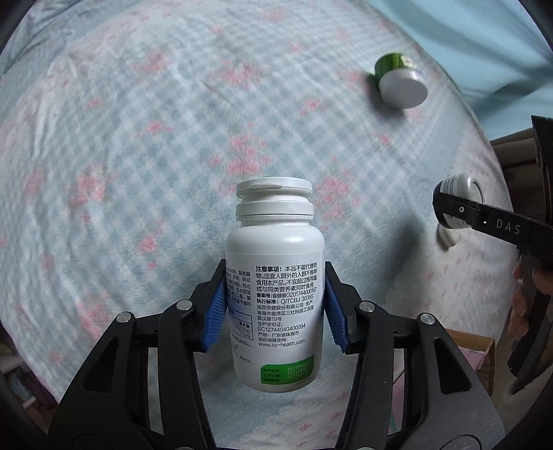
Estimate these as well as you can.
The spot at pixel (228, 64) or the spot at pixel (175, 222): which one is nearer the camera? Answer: It's the spot at pixel (175, 222).
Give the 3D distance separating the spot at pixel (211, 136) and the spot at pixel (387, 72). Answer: Just about 22.9 cm.
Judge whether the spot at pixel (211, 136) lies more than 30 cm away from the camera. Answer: no
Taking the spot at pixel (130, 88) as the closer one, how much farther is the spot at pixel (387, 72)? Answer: I'd say 4.0 cm.
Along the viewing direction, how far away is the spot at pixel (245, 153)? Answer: Estimated at 18.0 cm.
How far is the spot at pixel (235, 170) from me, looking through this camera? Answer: It's roughly 17.5 cm from the lens.
